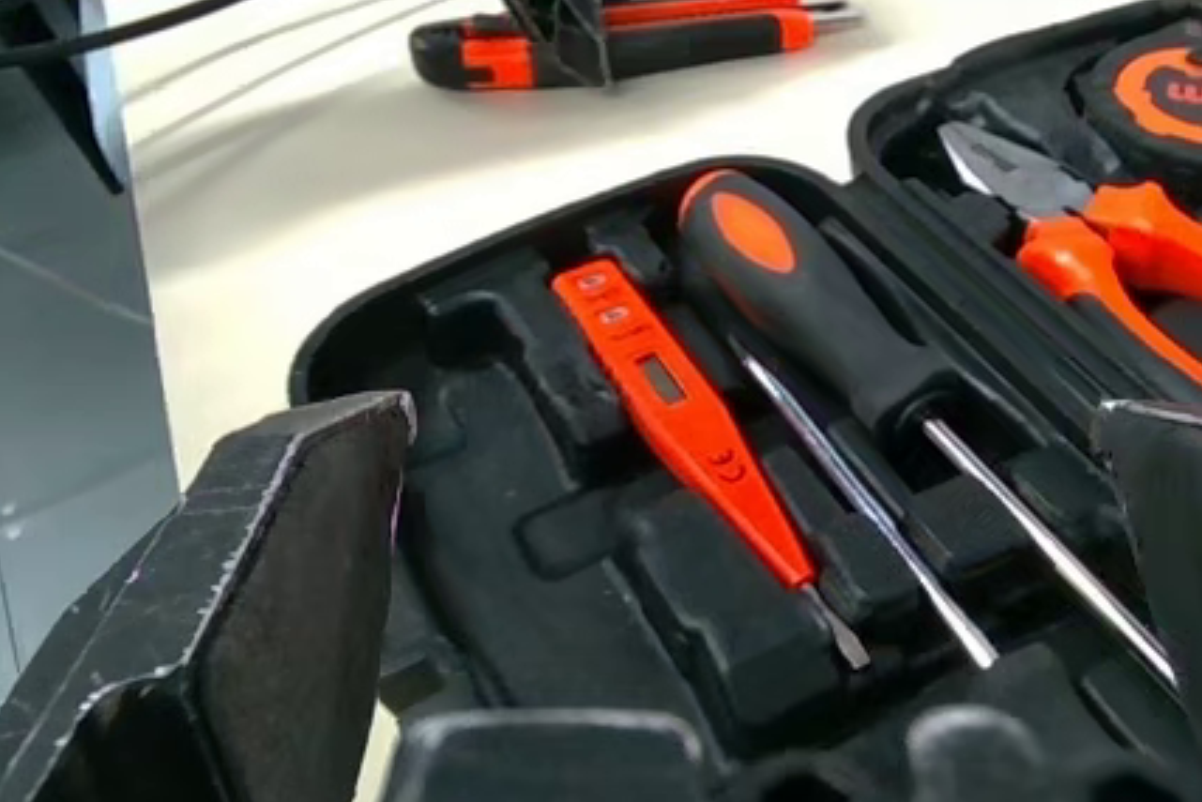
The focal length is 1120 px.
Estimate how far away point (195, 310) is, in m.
0.308
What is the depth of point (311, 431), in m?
0.080
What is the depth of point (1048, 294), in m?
0.239
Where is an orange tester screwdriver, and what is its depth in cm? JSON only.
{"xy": [679, 415], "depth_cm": 23.3}
